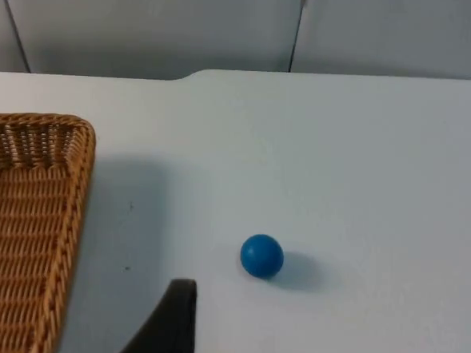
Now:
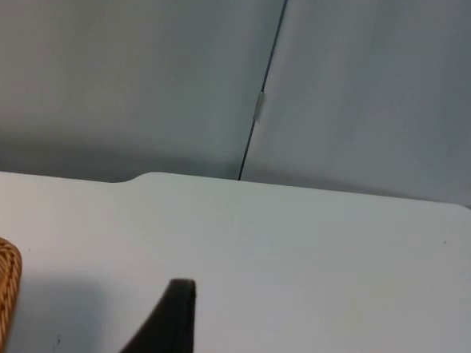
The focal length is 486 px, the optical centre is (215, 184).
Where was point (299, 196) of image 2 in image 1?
[350, 82]
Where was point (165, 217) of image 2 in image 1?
[219, 107]
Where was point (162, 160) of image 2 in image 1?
[213, 58]
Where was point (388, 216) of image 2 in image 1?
[441, 95]
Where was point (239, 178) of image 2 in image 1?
[289, 70]
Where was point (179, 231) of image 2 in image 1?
[233, 117]
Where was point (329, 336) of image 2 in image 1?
[383, 199]
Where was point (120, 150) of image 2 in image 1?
[172, 51]
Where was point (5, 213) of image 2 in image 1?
[74, 108]
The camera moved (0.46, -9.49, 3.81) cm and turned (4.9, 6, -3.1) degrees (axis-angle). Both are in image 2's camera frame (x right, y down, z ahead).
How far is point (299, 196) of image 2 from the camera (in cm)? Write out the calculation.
Same point in image 1: (350, 82)
Lens distortion: small
Corrected for the turn = (350, 82) rotated by (-4.9, -6, 3.1) degrees = (299, 132)
Disparity in y = 132 - 196 = -64 px
Pixels from centre = 132 - 184 = -52 px
Depth = (focal length * move down - pixels from centre * move ahead) / disparity = (486 * (-9.49) - (-52) * 3.81) / (-64) = (-4612.14 - (-198.12)) / (-64) = -4414.02 / (-64) = 69.0 cm
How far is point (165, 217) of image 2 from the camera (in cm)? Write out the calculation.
Same point in image 1: (219, 107)
Lens distortion: small
Corrected for the turn = (219, 107) rotated by (-4.9, -6, 3.1) degrees = (171, 148)
Disparity in y = 148 - 217 = -69 px
Pixels from centre = 148 - 184 = -36 px
Depth = (focal length * move down - pixels from centre * move ahead) / disparity = (486 * (-9.49) - (-36) * 3.81) / (-69) = (-4612.14 - (-137.16)) / (-69) = -4474.98 / (-69) = 64.9 cm
